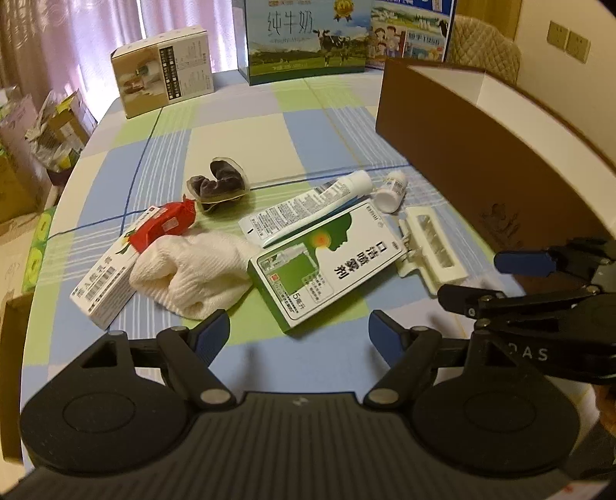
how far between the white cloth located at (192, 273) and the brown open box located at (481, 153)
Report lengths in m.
0.275 m
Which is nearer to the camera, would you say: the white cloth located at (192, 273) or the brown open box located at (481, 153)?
the white cloth
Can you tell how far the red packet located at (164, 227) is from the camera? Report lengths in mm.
209 mm
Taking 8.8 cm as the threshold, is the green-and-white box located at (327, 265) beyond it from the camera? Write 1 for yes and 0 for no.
1
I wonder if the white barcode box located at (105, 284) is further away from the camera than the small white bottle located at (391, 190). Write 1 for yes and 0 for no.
0
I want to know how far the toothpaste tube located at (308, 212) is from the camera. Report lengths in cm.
27.2 cm
